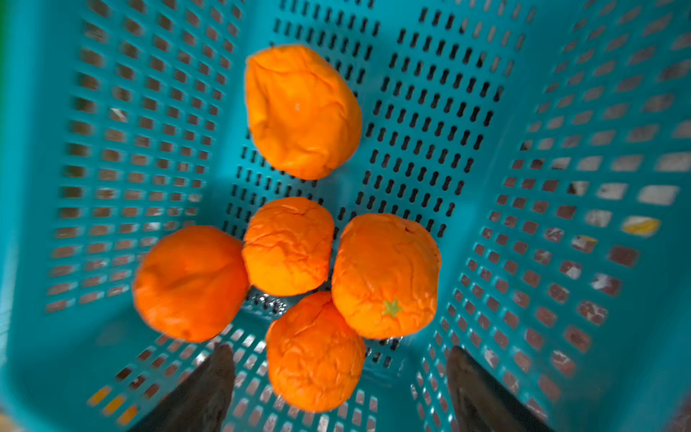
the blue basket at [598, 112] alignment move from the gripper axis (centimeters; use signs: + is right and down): (12, -8)
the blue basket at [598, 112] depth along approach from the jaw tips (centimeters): 5
